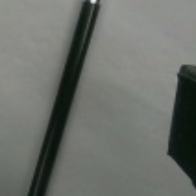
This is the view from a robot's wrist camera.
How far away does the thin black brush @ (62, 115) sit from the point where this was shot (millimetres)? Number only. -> 135
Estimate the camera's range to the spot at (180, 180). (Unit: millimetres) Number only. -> 145
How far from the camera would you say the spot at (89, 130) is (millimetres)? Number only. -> 139
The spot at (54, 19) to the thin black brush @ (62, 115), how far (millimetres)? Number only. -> 32
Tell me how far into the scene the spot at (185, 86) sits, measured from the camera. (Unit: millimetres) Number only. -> 104
